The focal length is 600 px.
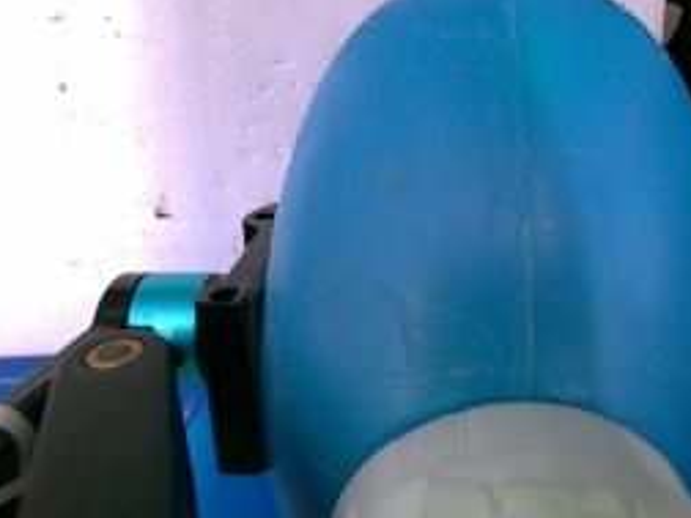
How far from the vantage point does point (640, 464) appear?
5.5 centimetres

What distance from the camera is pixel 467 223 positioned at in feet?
0.218

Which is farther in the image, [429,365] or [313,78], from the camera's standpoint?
[313,78]

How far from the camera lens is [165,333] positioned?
0.087 metres

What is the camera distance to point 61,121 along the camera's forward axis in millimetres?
311

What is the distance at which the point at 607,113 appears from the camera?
6.9 cm

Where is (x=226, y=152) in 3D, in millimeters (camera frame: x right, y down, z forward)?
(-59, -55, 310)

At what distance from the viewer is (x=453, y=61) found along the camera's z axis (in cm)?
7.3

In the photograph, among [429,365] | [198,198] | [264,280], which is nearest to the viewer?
[429,365]

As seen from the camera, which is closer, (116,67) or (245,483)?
(245,483)

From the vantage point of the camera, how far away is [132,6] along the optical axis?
11.27 inches

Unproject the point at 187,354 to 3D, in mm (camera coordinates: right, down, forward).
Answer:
(-22, 13, 88)

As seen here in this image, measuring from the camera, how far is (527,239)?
0.065 metres

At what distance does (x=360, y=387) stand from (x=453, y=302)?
14 mm

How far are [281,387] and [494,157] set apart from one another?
38 millimetres

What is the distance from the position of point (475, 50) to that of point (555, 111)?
0.043 feet

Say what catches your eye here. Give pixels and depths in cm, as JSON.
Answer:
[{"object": "bottle", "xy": [508, 223], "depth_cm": 6.6}]

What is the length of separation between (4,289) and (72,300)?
0.037 m
